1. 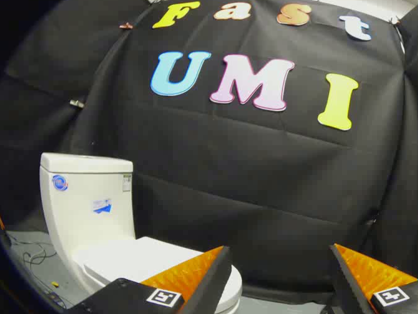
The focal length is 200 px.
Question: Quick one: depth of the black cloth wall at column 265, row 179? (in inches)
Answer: 31

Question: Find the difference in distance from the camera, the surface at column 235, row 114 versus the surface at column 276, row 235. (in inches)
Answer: 5

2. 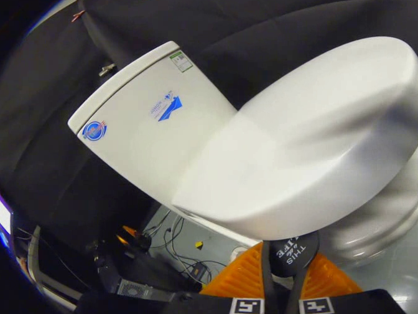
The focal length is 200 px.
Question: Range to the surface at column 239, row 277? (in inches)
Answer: 4

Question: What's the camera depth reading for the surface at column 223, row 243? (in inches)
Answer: 30

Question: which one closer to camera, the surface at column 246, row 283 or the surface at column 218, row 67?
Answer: surface at column 246, row 283

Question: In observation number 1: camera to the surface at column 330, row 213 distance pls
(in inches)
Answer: 27

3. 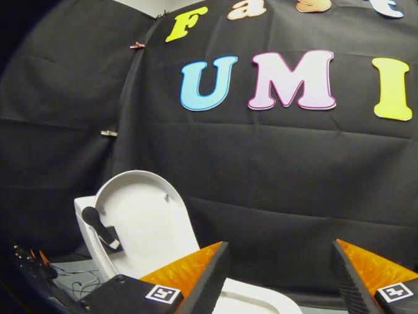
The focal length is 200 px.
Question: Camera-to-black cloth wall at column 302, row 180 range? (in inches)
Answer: 26

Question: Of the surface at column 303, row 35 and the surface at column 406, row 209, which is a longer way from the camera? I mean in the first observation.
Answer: surface at column 303, row 35

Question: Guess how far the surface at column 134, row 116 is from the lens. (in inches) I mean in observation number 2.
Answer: 16

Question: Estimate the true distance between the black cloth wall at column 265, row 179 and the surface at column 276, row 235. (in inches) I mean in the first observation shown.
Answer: 11

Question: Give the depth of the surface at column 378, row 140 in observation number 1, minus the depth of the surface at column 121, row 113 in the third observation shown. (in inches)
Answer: -24

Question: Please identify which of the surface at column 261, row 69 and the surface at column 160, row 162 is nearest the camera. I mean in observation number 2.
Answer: surface at column 160, row 162

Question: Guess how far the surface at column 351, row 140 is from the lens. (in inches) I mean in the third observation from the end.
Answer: 27

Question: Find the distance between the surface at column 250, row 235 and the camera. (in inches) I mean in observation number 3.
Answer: 30

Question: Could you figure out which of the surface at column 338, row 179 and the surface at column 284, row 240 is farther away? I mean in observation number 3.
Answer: surface at column 284, row 240

